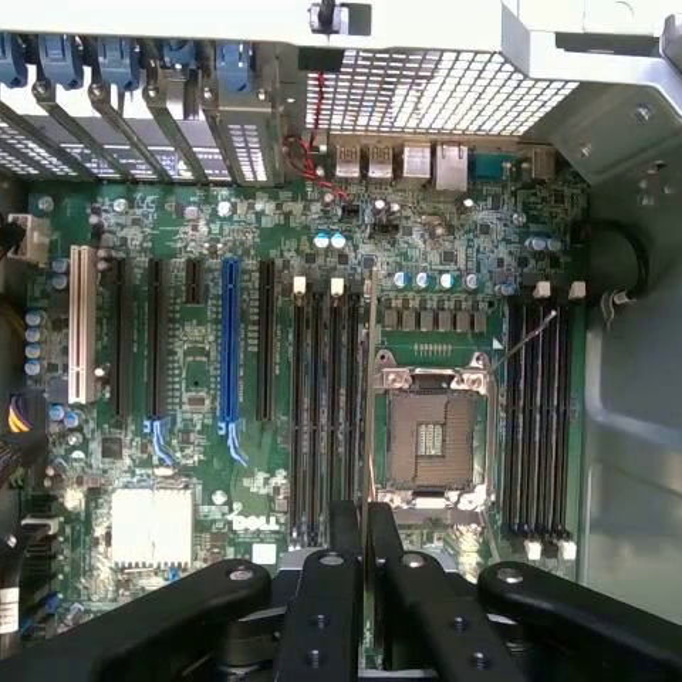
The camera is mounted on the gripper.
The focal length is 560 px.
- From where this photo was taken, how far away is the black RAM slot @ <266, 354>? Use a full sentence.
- The camera depth at the black RAM slot @ <266, 354> is 0.315 m.
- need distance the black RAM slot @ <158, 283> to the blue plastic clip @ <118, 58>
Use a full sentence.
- Taking depth into account, the black RAM slot @ <158, 283> and the blue plastic clip @ <118, 58> are 0.135 m apart.
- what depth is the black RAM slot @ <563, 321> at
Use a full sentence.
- In this image, the depth of the black RAM slot @ <563, 321> is roughly 0.324 m.
